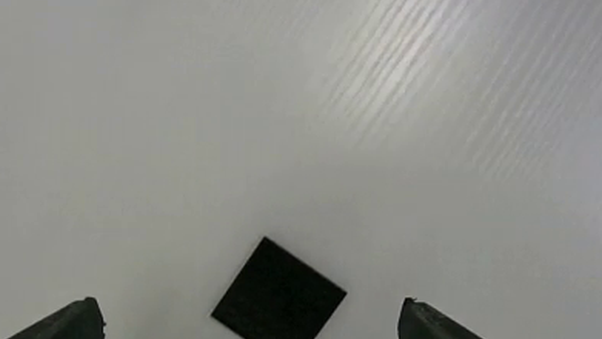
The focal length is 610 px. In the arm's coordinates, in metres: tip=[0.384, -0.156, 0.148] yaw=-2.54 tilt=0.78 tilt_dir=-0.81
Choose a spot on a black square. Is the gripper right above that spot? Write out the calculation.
Black square: at (277, 302)
Where the gripper would land: (303, 248)
Gap right in the image ≈ -0.012 m
Gap up in the image ≈ -0.027 m
Image right, in the arm's axes = (cos(yaw), sin(yaw)) = (cos(-2.54), sin(-2.54)) = (-0.824, -0.566)
Image up, in the arm's axes = (-sin(yaw), cos(yaw)) = (0.566, -0.824)
Move = gap right × image right + gap up × image up = -0.012 × (-0.824, -0.566) + (-0.027) × (0.566, -0.824) = (-0.005, 0.029) m
Target = tip + move = (0.384, -0.156) + (-0.005, 0.029) = (0.379, -0.127) m
Distance to move = √((-0.005)² + 0.029²) = 0.029 m
Lined up (within 0.02 m)? 0.029 ≥ 0.02, so no
